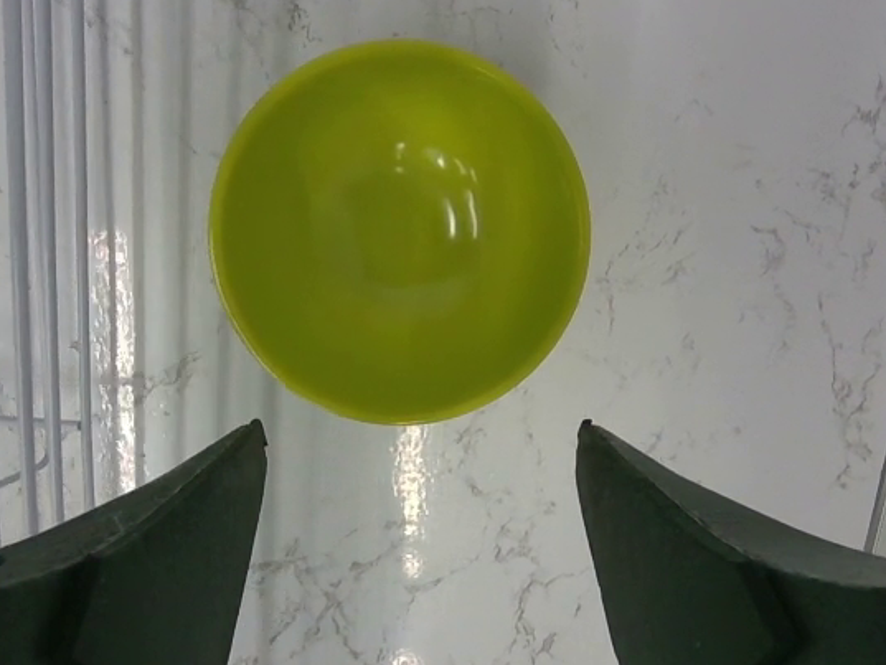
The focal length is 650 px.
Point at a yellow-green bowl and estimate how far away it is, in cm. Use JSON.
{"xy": [400, 202], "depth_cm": 23.0}
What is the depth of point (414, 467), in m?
0.27
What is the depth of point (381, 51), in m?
0.18
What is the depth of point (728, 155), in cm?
24.6
